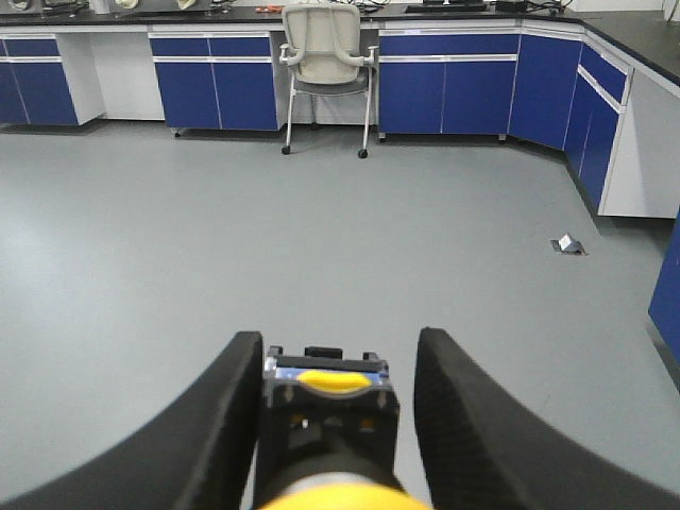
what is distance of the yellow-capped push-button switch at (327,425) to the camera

0.11 m

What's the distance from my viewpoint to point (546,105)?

2.96 m

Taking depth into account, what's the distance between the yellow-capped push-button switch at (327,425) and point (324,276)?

1.93 m

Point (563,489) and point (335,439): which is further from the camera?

point (335,439)

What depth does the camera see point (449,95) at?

3.20 m

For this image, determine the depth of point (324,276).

2.03 m

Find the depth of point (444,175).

2.90 m

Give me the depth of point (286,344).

1.66 m

